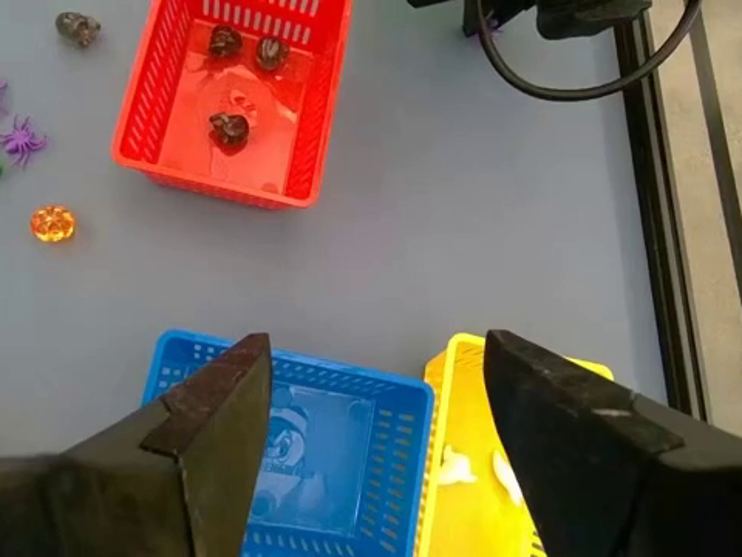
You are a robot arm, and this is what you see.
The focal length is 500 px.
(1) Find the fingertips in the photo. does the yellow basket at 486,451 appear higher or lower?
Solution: In the photo, the yellow basket at 486,451 appears lower than the fingertips.
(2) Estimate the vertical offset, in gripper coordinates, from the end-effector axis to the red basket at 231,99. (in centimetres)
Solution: For the arm to point straight at the red basket at 231,99, its up/down shift in the gripper frame is 4.8 cm up.
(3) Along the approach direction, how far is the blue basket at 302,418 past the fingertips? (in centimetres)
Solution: Moving straight along its axis, the tool tip reaches the level of the blue basket at 302,418 after 16.7 cm.
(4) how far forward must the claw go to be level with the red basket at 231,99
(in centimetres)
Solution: Counting only the direction the gripper points, the red basket at 231,99 is ahead of the jaw tips by 26.7 cm.
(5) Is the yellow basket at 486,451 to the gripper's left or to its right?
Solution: Measured against the claw, the yellow basket at 486,451 lies right.
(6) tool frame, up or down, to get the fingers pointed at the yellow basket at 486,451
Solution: For pointing at the yellow basket at 486,451, the required vertical shift in the tool frame is down.
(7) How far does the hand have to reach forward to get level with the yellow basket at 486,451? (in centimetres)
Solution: The forward offset of the yellow basket at 486,451 from the gripper's fingertips along the tool axis is 18.0 cm.
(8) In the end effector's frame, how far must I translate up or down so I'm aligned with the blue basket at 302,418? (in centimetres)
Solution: The up/down move of the end effector in its own frame that lines it up with the blue basket at 302,418 is 13.9 cm down.
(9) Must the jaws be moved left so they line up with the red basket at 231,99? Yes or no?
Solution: Yes.
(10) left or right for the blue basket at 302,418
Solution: From the hand's current position, the blue basket at 302,418 is to the left.
